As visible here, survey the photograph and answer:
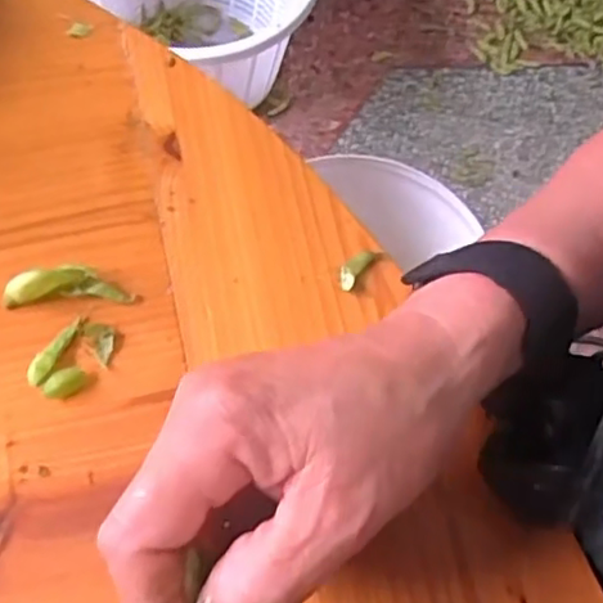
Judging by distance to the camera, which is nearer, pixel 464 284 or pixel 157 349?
pixel 464 284

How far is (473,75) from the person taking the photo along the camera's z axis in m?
1.426

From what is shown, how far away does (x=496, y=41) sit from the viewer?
146.8 cm

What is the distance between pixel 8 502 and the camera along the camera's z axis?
0.291m

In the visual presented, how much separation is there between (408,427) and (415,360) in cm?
2.3

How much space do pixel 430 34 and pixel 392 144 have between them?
27.7 centimetres

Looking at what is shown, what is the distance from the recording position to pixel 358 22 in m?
1.458

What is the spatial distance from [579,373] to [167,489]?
167mm

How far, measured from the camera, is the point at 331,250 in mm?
347

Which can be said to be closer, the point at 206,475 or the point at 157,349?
the point at 206,475

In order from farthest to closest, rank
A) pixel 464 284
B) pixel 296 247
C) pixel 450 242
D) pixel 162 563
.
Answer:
pixel 450 242 > pixel 296 247 > pixel 464 284 > pixel 162 563

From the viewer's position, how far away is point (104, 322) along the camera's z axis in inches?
12.79

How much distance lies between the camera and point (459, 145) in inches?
52.89

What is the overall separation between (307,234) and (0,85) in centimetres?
17.4

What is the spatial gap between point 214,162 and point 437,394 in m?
0.182

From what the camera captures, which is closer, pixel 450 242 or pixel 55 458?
pixel 55 458

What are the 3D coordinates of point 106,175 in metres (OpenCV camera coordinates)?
(-0.092, -0.059, 0.359)

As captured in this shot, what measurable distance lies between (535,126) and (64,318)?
1219 mm

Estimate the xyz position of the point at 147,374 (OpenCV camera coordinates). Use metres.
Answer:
(-0.064, 0.030, 0.316)

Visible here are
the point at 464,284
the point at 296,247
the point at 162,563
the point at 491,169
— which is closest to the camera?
the point at 162,563

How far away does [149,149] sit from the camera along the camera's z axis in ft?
1.199

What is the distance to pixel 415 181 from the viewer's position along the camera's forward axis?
860mm

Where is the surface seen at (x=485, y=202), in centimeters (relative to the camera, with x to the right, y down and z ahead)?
(31.0, -16.7, 129.0)
